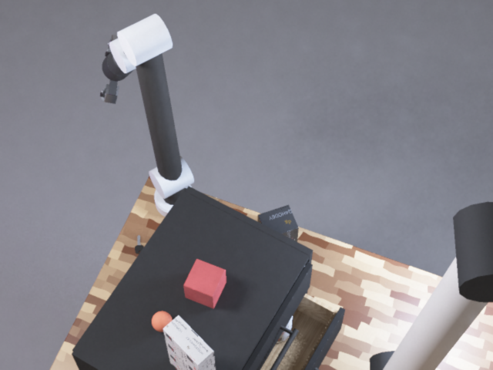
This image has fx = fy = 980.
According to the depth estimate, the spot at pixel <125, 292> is 1.90 meters from the camera.
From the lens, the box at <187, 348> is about 1.66 meters away.
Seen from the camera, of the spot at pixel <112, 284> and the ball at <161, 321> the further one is the spot at pixel <112, 284>.
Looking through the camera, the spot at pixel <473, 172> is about 3.23 meters away.
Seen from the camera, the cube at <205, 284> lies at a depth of 1.85 meters.
